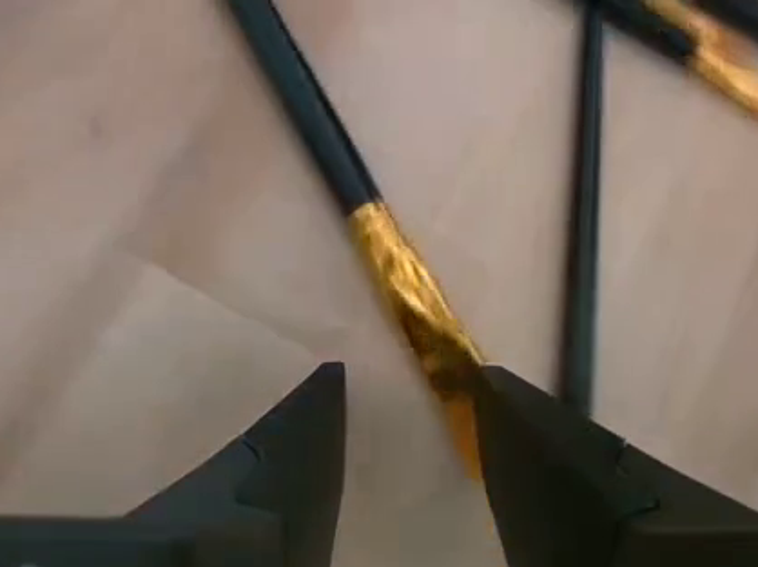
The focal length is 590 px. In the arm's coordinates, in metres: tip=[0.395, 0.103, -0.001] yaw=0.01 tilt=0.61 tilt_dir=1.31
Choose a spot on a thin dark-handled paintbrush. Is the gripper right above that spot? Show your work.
Thin dark-handled paintbrush: pixel (448, 355)
Going straight down, the gripper lands at: (414, 429)
Offset right in the picture ≈ 0.006 m
Offset up in the picture ≈ 0.014 m
Picture right, in the arm's axes = (cos(yaw), sin(yaw)) = (cos(0.01), sin(0.01)) = (1.000, 0.010)
Picture up, in the arm's axes = (-sin(yaw), cos(yaw)) = (-0.010, 1.000)
Move = offset right · picture right + offset up · picture up = 0.006 · (1.000, 0.010) + 0.014 · (-0.010, 1.000) = (0.006, 0.014) m
New position = tip + move = (0.395, 0.103) + (0.006, 0.014) = (0.401, 0.117) m
Length of the move = √(0.006² + 0.014²) = 0.015 m
Lined up (within 0.02 m)? 0.015 < 0.02, so yes
